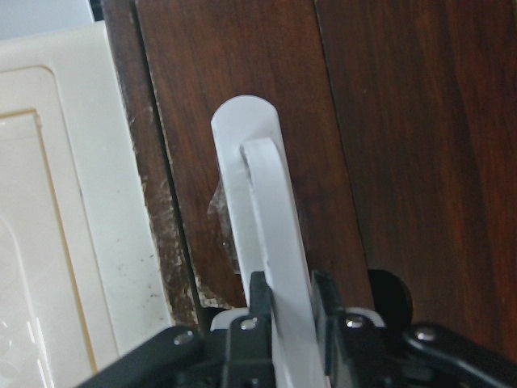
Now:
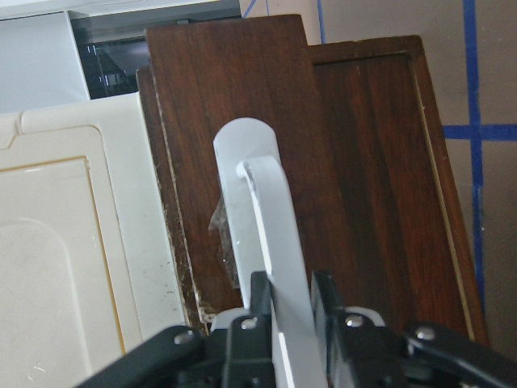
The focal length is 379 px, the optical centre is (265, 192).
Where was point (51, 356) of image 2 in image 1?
out of view
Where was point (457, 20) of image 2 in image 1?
out of view
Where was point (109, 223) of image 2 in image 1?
[70, 202]
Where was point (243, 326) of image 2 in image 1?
on the gripper
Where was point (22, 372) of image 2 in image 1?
out of view
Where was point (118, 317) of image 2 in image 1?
[86, 327]
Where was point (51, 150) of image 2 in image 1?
out of view
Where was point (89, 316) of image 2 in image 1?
[48, 325]
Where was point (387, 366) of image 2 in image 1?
on the gripper
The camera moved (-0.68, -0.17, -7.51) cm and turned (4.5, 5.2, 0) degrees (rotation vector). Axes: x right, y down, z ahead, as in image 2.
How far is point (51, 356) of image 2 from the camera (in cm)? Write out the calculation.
Match in image 1: out of view, so can't triangulate
Depth by eye: about 23.3 cm
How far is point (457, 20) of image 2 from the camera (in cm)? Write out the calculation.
Match in image 1: out of view, so can't triangulate
Depth by eye: about 23.5 cm
